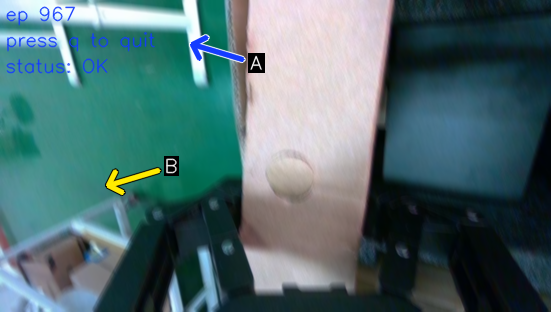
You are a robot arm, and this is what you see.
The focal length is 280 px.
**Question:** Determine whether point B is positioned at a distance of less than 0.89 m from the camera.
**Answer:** No

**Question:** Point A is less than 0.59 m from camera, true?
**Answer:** No

